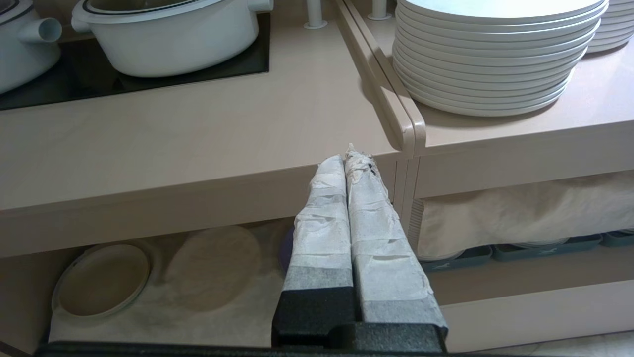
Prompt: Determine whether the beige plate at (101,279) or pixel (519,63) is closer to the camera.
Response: Pixel (519,63), by the look of it.

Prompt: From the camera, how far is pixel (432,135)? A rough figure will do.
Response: Maybe 39 centimeters.

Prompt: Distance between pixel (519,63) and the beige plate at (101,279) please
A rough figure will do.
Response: About 94 centimeters.

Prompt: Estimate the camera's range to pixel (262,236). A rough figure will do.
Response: 80 centimeters from the camera.

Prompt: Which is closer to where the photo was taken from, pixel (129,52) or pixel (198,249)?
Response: Pixel (129,52) sits closer.

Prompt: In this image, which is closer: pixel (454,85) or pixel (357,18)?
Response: Pixel (454,85) sits closer.

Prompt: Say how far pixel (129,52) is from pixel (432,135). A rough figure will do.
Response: About 53 centimeters, straight-line.

